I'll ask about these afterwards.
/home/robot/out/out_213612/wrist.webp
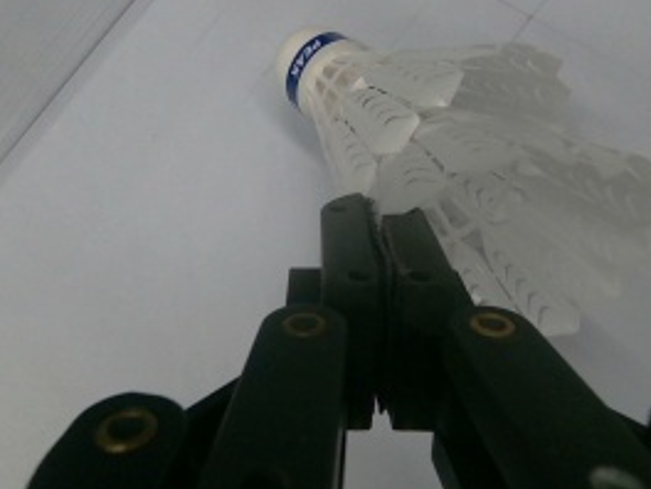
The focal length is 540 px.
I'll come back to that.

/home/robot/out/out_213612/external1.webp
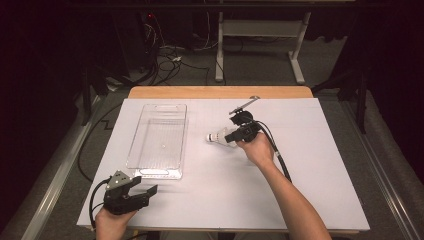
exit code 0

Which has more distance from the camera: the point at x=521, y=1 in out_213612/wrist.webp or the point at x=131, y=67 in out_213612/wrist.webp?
It would be the point at x=131, y=67 in out_213612/wrist.webp.
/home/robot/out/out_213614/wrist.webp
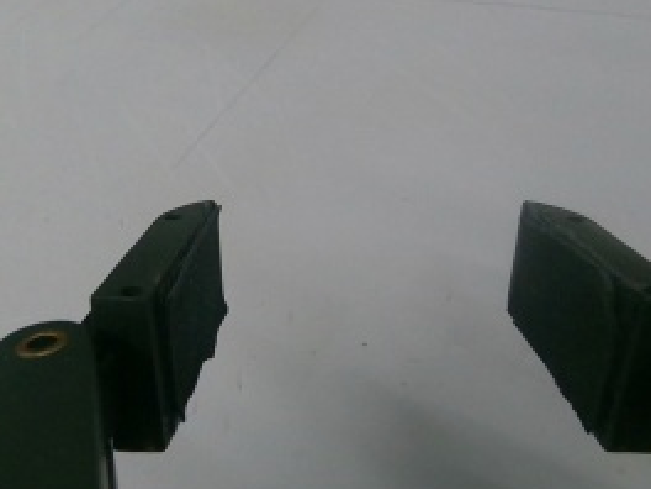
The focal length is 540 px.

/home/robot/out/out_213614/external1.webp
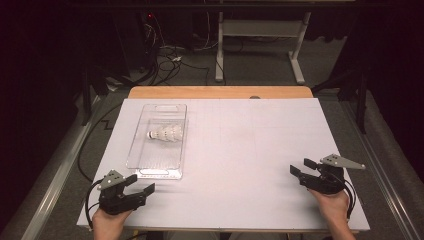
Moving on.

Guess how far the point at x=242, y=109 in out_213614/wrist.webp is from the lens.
Roughly 21.9 cm.
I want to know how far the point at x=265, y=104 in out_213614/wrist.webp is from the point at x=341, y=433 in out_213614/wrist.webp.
They're about 13.7 cm apart.
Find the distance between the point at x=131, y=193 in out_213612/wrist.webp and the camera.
It's about 18.4 cm away.
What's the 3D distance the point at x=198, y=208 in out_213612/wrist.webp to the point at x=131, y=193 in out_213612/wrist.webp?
Looks like 2.7 cm.
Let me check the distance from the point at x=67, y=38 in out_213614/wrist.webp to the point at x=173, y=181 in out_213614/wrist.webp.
That's roughly 14.9 cm.
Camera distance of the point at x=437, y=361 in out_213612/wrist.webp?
Looks like 7.8 cm.
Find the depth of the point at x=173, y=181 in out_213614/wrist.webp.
Somewhere near 19.9 cm.
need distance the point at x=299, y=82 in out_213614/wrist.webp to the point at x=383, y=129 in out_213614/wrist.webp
I get 4.9 cm.
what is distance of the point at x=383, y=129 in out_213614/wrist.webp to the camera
Its depth is about 19.6 cm.
